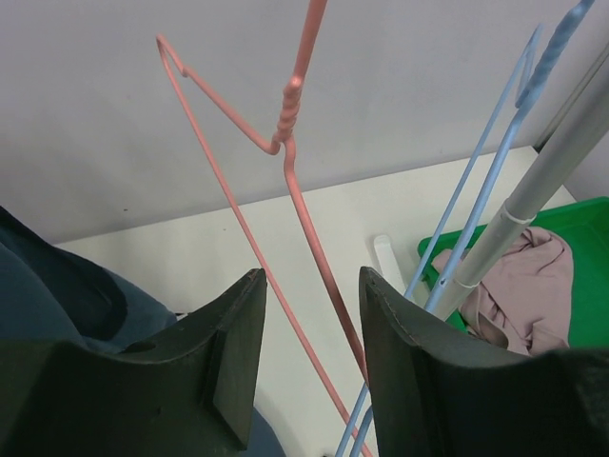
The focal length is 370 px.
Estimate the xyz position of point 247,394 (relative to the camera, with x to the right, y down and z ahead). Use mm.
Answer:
(-18, 49, 110)

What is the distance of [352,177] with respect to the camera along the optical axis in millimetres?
729

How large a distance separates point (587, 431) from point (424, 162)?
769 millimetres

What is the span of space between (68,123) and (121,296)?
0.24 meters

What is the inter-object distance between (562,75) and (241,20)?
1.901 feet

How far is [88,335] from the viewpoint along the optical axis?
38.6 cm

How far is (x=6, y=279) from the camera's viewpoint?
29.1 centimetres

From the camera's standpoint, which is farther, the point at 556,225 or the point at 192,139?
the point at 556,225

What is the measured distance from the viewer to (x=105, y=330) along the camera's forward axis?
0.42m

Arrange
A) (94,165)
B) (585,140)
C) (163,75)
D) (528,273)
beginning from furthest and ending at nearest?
(528,273), (94,165), (163,75), (585,140)

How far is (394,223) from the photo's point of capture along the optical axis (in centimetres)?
67.9

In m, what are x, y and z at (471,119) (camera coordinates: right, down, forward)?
(0.301, -0.203, 0.685)

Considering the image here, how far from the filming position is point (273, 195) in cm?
71.1

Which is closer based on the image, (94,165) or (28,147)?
(28,147)

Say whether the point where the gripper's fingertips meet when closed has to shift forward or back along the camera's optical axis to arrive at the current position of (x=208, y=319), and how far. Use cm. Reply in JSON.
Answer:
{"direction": "back", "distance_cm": 5.7}

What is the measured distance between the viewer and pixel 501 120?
27.78 inches

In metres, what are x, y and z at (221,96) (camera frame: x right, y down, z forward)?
(-0.119, -0.179, 0.501)

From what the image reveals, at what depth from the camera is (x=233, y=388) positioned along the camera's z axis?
0.301ft

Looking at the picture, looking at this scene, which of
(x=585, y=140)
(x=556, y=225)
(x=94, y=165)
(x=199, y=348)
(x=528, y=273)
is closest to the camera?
(x=199, y=348)

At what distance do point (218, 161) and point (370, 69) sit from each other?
27.3 centimetres

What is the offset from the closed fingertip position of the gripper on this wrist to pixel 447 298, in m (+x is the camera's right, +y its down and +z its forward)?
(0.138, 0.050, 0.223)

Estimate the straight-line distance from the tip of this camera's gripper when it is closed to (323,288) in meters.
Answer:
0.47

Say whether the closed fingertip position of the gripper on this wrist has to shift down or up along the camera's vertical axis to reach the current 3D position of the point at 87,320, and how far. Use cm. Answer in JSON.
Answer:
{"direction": "down", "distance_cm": 7.9}

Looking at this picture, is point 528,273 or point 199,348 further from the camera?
point 528,273

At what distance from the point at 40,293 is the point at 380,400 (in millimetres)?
331

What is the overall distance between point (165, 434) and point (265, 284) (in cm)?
8.6

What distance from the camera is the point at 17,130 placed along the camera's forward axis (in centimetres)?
46.7
